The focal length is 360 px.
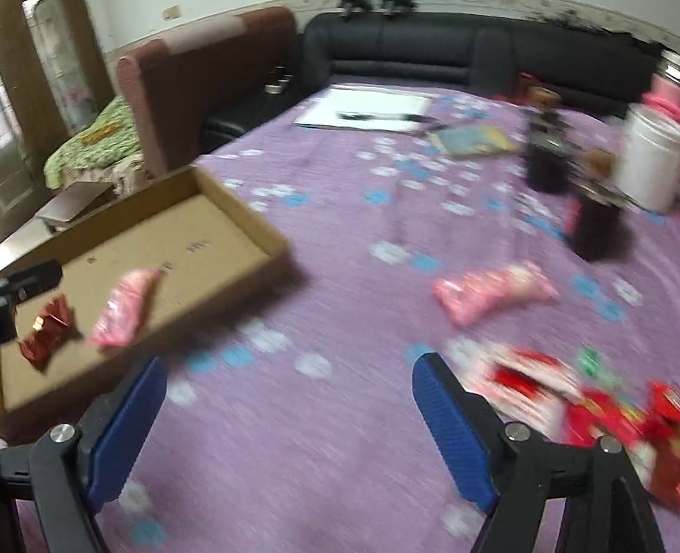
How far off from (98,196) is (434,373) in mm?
1427

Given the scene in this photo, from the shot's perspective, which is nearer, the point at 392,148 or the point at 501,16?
the point at 392,148

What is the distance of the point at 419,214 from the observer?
345 mm

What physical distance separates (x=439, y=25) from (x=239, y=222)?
1358mm

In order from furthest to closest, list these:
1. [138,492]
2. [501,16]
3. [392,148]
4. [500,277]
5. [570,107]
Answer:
1. [501,16]
2. [570,107]
3. [392,148]
4. [500,277]
5. [138,492]

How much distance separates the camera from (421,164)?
0.423 meters

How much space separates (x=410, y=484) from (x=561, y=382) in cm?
10.9

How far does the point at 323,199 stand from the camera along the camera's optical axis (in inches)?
14.88

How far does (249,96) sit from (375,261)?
143.1 cm

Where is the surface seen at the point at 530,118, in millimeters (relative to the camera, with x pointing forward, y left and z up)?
(389, -253, 197)

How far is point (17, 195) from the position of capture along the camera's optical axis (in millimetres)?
2027

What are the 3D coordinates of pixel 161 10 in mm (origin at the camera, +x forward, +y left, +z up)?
(1834, 1214, 1916)

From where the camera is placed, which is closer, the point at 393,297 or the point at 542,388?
the point at 542,388

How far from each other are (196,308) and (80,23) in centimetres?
347.4

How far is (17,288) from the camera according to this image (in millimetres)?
124

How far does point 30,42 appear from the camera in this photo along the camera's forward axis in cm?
161.0

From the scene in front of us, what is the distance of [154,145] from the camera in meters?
1.227

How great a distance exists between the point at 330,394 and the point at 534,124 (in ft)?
1.282

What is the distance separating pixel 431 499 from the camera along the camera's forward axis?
0.554ft

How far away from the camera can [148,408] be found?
0.093 meters

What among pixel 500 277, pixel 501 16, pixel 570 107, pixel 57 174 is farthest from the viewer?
pixel 57 174

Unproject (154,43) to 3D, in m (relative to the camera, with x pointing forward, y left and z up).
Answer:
(1.012, 0.667, 0.875)

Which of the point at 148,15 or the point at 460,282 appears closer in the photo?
the point at 460,282
